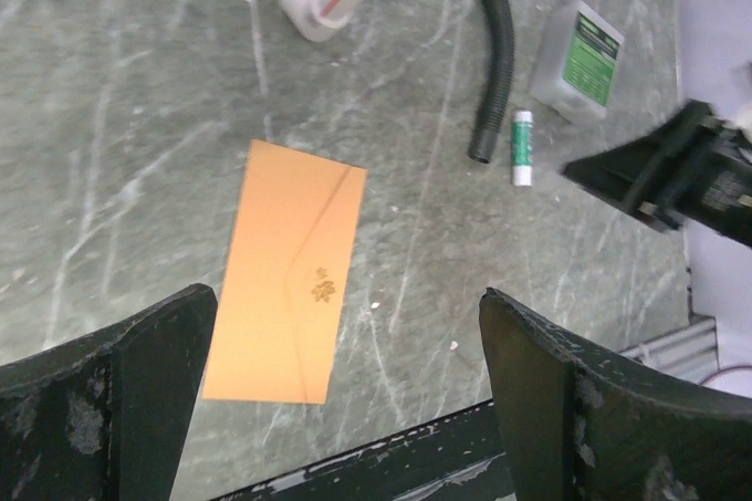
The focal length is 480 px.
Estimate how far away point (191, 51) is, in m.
0.380
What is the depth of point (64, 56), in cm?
34.1
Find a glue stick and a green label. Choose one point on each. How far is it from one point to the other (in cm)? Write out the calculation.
Glue stick: pixel (521, 147), depth ≈ 52.2 cm
Green label: pixel (582, 59), depth ≈ 51.8 cm
Difference across the image ≈ 11.6 cm
Depth difference = 52.2 - 51.8 = 0.4 cm
Distance = √(difference across the image² + depth difference²) = √(11.6² + 0.4²) = 11.6 cm
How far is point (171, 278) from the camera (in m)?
0.380
